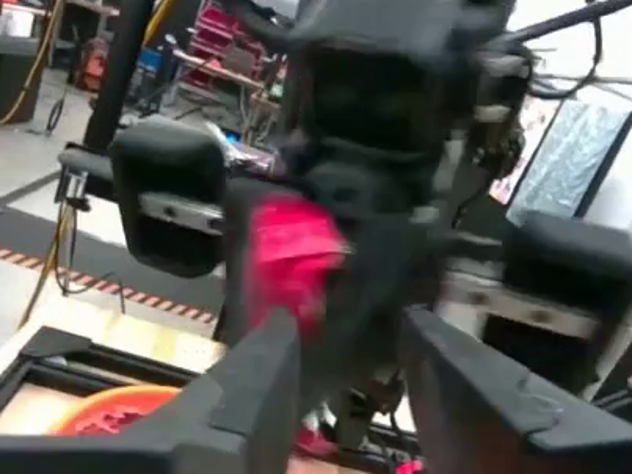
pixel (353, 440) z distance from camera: 23.6 in.
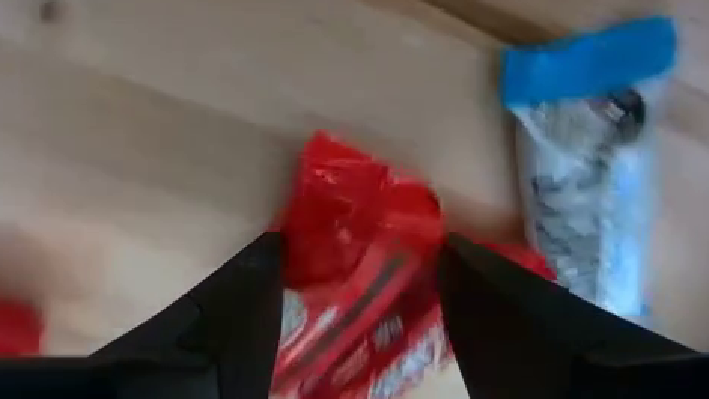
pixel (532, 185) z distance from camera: 4.5 in.
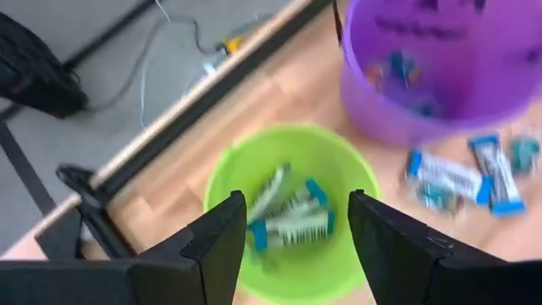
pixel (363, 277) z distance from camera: 8.3 in.
